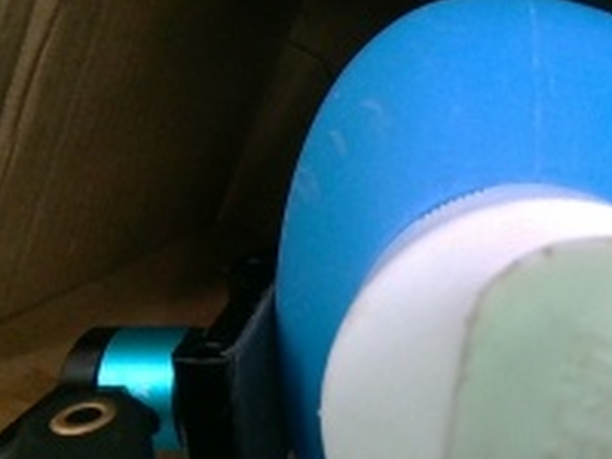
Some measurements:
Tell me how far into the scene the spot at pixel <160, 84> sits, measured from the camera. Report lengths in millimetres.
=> 150 millimetres
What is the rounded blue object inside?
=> It is inside what looks like a cardboard box.
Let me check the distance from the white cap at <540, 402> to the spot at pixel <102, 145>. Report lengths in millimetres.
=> 102 millimetres
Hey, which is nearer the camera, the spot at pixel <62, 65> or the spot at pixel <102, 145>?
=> the spot at pixel <62, 65>
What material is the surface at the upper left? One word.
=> Cardboard
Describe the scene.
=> A rounded blue object with a white, round part fills the right side, with a pale green shape at the lower right. Brown cardboard surfaces surround it in dim light. At the lower left are black parts, a shiny turquoise cylinder and a brass-coloured ring.
